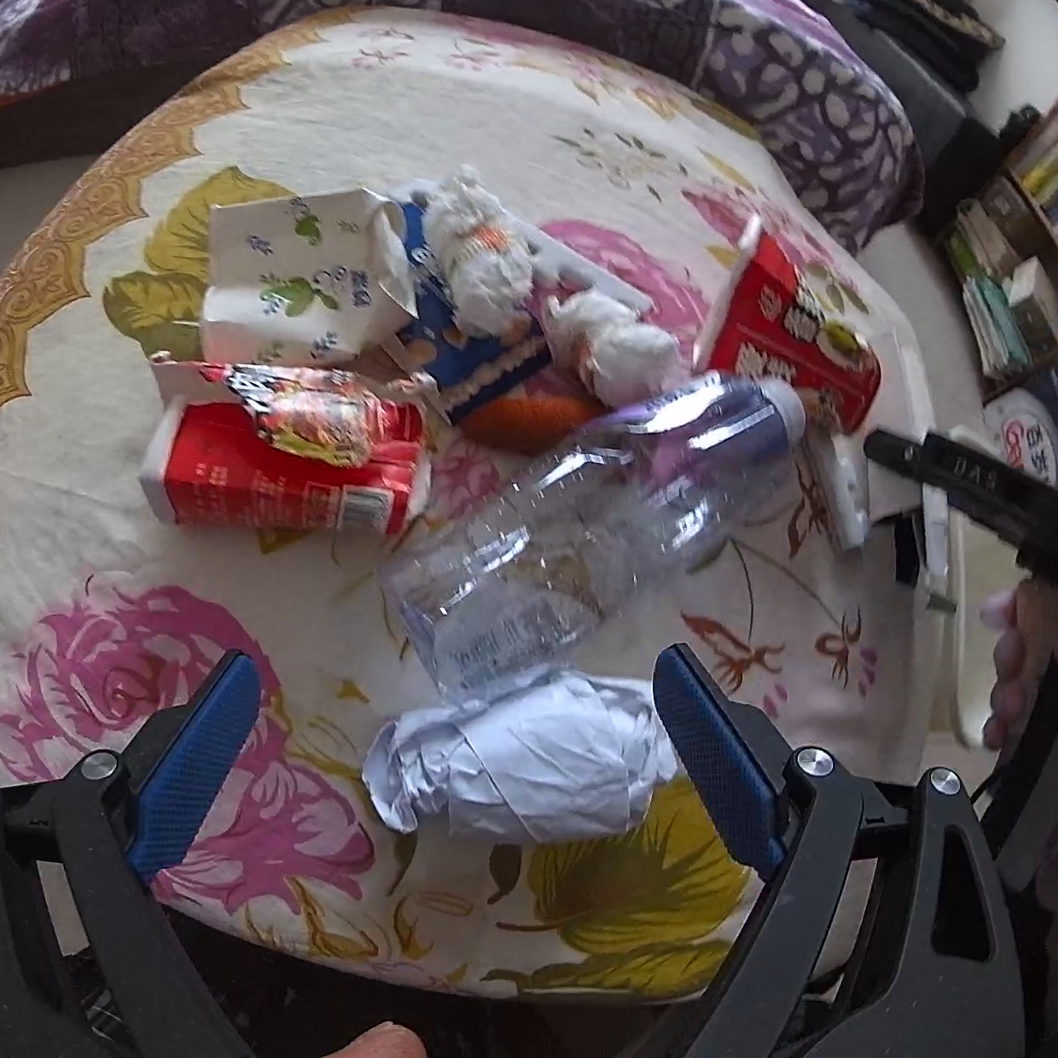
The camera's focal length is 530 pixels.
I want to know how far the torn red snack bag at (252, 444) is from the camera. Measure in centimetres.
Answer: 15.6 centimetres
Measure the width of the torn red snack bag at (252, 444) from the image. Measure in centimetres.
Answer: 5.1 centimetres
